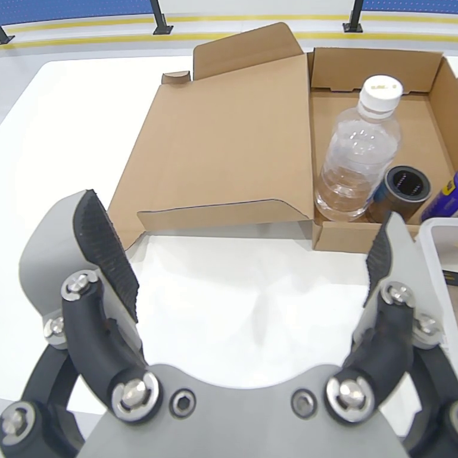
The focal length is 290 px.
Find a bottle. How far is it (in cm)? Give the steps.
Location: (364, 146)
Endpoints: (331, 139), (393, 158)
Size in the image = √((393 - 331)² + (158 - 139)²) = 65 px
Real size ≈ 6.0 cm
Distance = focal length · real size / size in the image = 290 · 6.0 / 65 = 26.8 cm
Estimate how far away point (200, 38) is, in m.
2.126
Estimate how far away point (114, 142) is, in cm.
45.9
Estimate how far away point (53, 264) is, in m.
0.083
